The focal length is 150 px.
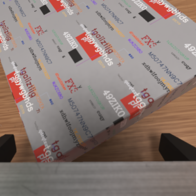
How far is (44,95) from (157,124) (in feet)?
0.341

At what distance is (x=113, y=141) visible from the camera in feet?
0.473

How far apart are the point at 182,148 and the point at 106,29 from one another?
10.8 centimetres

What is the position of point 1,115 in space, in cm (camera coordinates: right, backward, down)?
(-10.9, -16.6, 2.0)

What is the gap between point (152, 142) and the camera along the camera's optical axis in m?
0.141

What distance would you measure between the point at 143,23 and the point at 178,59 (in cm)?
4.4

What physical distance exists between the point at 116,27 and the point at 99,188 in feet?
0.414

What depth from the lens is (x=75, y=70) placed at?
123 millimetres

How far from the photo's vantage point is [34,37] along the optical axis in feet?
0.466

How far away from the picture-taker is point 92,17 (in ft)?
0.471

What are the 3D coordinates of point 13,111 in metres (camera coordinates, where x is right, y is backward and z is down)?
(-0.095, -0.167, 0.015)

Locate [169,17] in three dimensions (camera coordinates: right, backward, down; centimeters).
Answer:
(5.9, -13.3, -6.8)

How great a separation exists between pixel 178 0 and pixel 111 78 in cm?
16.5

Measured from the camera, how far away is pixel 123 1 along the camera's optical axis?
0.480 feet

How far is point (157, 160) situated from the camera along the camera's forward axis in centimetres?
13.5

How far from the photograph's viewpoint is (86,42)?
13.3 centimetres

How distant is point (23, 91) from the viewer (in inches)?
4.75

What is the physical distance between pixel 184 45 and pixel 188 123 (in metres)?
0.068
